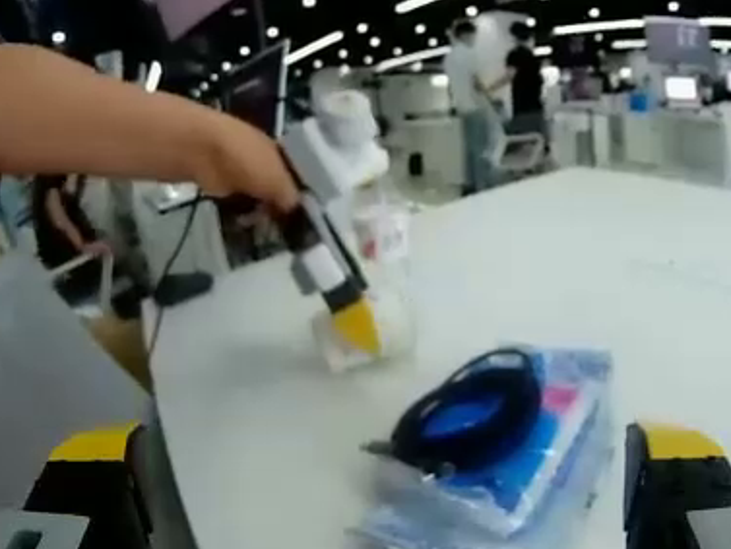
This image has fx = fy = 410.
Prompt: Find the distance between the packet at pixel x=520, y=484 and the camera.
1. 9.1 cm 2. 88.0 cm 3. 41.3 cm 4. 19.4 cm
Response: 4

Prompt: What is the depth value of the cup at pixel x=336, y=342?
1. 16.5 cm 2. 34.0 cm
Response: 2

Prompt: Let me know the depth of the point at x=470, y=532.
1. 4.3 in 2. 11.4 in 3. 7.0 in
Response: 3

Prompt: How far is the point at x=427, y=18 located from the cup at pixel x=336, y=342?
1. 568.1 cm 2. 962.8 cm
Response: 1

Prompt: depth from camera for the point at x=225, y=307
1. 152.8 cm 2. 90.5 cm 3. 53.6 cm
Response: 3

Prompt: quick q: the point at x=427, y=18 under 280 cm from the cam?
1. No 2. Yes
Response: 1

